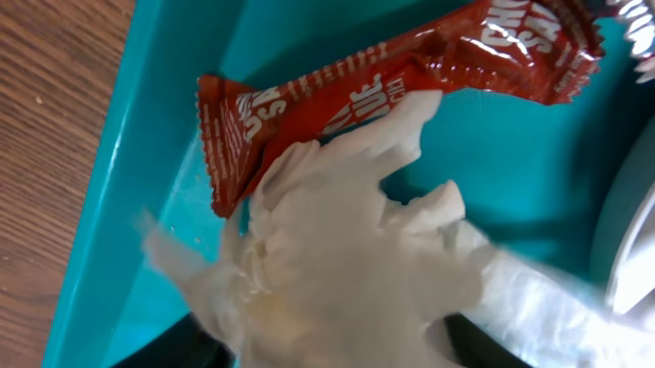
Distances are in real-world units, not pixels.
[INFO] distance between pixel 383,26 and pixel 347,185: 1.5 inches
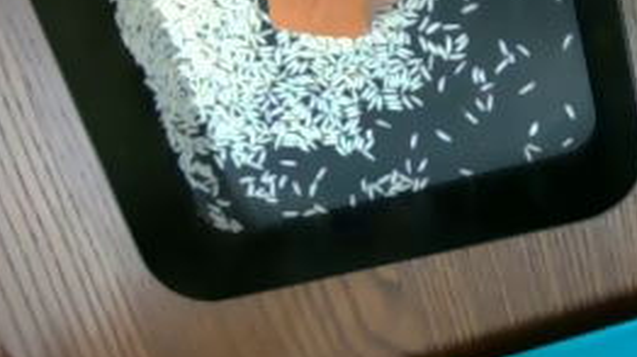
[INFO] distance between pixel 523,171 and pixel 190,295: 5.3 inches
